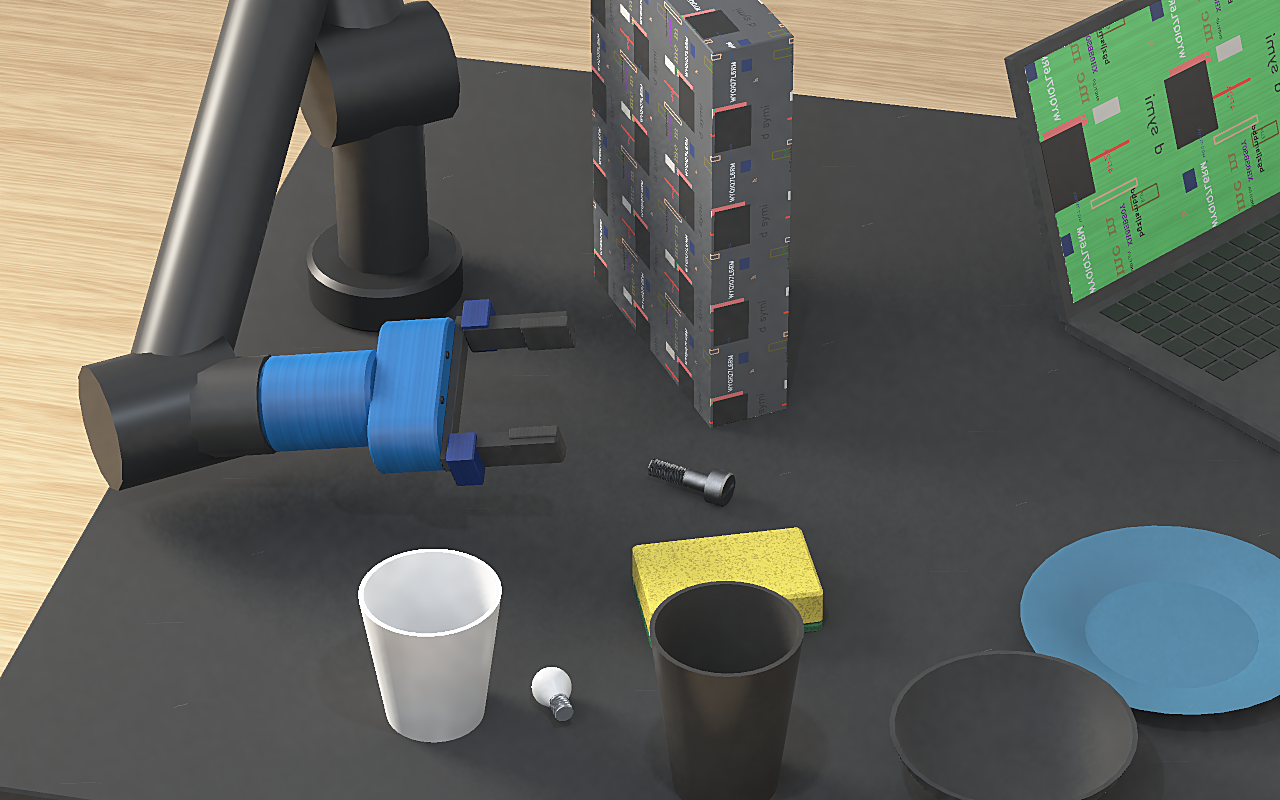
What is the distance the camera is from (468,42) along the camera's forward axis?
176.72 inches

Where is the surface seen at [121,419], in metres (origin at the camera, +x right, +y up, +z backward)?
(-0.322, -0.012, -2.392)

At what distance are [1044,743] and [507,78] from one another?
85.8 cm

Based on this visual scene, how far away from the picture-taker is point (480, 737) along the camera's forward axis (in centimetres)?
227.8

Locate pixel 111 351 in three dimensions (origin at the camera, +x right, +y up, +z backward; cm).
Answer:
(-54.5, 5.0, -396.6)

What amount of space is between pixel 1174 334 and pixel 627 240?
0.376 meters

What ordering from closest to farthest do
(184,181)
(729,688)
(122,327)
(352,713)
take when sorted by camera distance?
(729,688) → (352,713) → (184,181) → (122,327)

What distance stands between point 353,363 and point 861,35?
2.184 m

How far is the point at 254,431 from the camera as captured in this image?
2.403 m

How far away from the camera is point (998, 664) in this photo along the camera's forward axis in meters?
2.278

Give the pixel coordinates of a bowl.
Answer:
[1012, 729]

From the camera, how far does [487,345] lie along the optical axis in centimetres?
242.8

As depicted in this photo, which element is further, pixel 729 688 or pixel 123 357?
pixel 123 357

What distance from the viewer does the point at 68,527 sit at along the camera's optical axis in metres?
3.717

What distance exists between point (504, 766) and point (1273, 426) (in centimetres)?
59.1

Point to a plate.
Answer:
[1163,617]

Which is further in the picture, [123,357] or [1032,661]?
[123,357]

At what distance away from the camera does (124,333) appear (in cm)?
399.3

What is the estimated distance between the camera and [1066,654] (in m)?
2.320
